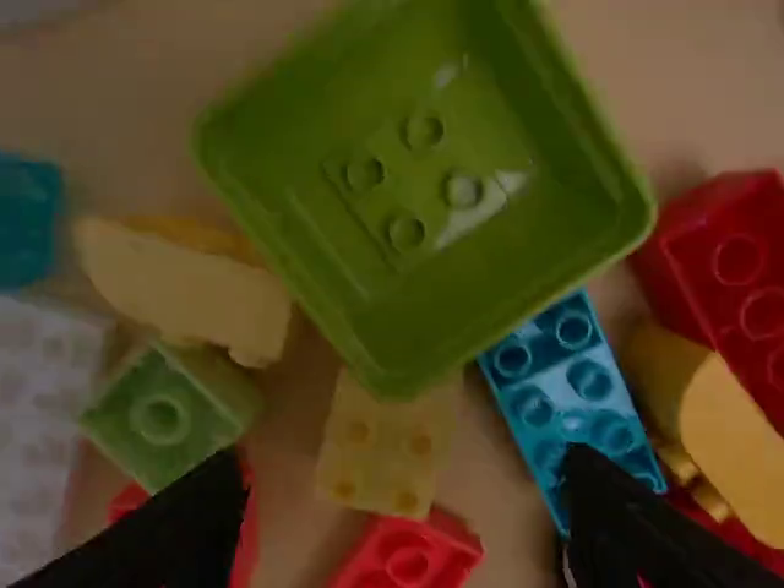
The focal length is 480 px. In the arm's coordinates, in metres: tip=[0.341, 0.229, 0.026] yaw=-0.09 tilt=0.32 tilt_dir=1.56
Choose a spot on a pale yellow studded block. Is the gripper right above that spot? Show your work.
Pale yellow studded block: pixel (391, 446)
Where the gripper would land: (407, 411)
Offset right in the picture ≈ -0.004 m
Offset up in the picture ≈ -0.010 m
Picture right, in the arm's axes = (cos(yaw), sin(yaw)) = (cos(-0.09), sin(-0.09)) = (0.996, -0.090)
Picture up, in the arm's axes = (-sin(yaw), cos(yaw)) = (0.090, 0.996)
Move = offset right × picture right + offset up × picture up = -0.004 × (0.996, -0.090) + (-0.010) × (0.090, 0.996) = (-0.005, -0.010) m
New position = tip + move = (0.341, 0.229) + (-0.005, -0.010) = (0.336, 0.219) m
Distance to move = √((-0.005)² + (-0.010)²) = 0.011 m
Lined up (within 0.02 m)? 0.011 < 0.02, so yes
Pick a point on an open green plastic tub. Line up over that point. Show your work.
Open green plastic tub: pixel (423, 196)
Where the gripper would land: (407, 411)
Offset right in the picture ≈ 0.004 m
Offset up in the picture ≈ 0.055 m
Picture right, in the arm's axes = (cos(yaw), sin(yaw)) = (cos(-0.09), sin(-0.09)) = (0.996, -0.090)
Picture up, in the arm's axes = (-sin(yaw), cos(yaw)) = (0.090, 0.996)
Move = offset right × picture right + offset up × picture up = 0.004 × (0.996, -0.090) + 0.055 × (0.090, 0.996) = (0.009, 0.054) m
New position = tip + move = (0.341, 0.229) + (0.009, 0.054) = (0.350, 0.283) m
Distance to move = √(0.009² + 0.054²) = 0.055 m
Lined up before the move (within 0.02 m)? 0.055 ≥ 0.02, so no
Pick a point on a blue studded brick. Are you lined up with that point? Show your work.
Blue studded brick: pixel (570, 392)
Where the gripper would land: (407, 411)
Offset right in the picture ≈ 0.043 m
Offset up in the picture ≈ 0.005 m
Picture right, in the arm's axes = (cos(yaw), sin(yaw)) = (cos(-0.09), sin(-0.09)) = (0.996, -0.090)
Picture up, in the arm's axes = (-sin(yaw), cos(yaw)) = (0.090, 0.996)
Move = offset right × picture right + offset up × picture up = 0.043 × (0.996, -0.090) + 0.005 × (0.090, 0.996) = (0.043, 0.001) m
New position = tip + move = (0.341, 0.229) + (0.043, 0.001) = (0.384, 0.230) m
Distance to move = √(0.043² + 0.001²) = 0.043 m
Lined up (within 0.02 m)? 0.043 ≥ 0.02, so no
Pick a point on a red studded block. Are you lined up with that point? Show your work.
Red studded block: pixel (412, 551)
Where the gripper would land: (407, 411)
Offset right in the picture ≈ 0.001 m
Offset up in the picture ≈ -0.047 m
Picture right, in the arm's axes = (cos(yaw), sin(yaw)) = (cos(-0.09), sin(-0.09)) = (0.996, -0.090)
Picture up, in the arm's axes = (-sin(yaw), cos(yaw)) = (0.090, 0.996)
Move = offset right × picture right + offset up × picture up = 0.001 × (0.996, -0.090) + (-0.047) × (0.090, 0.996) = (-0.003, -0.047) m
New position = tip + move = (0.341, 0.229) + (-0.003, -0.047) = (0.338, 0.182) m
Distance to move = √((-0.003)² + (-0.047)²) = 0.047 m
Lined up (within 0.02 m)? 0.047 ≥ 0.02, so no
